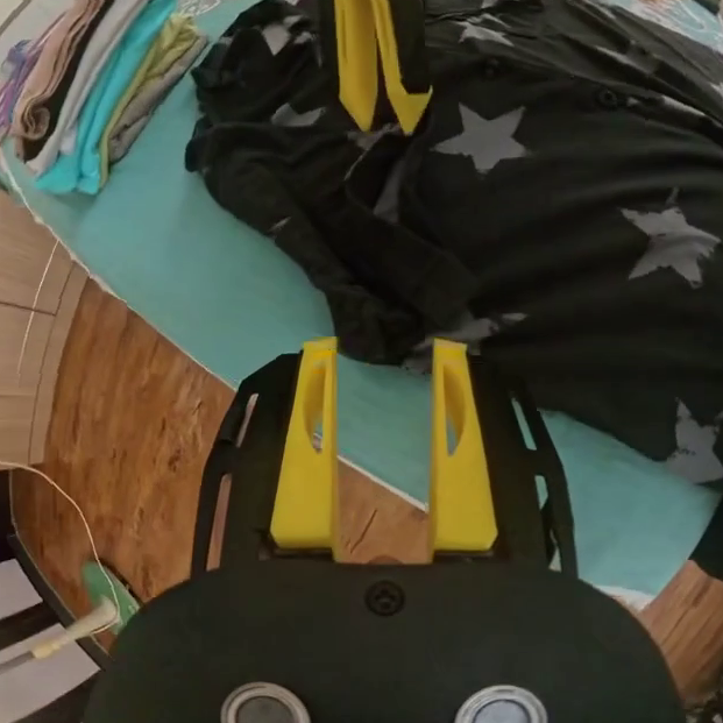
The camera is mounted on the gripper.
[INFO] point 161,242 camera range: 298 millimetres
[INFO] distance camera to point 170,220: 298 millimetres
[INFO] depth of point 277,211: 253 millimetres
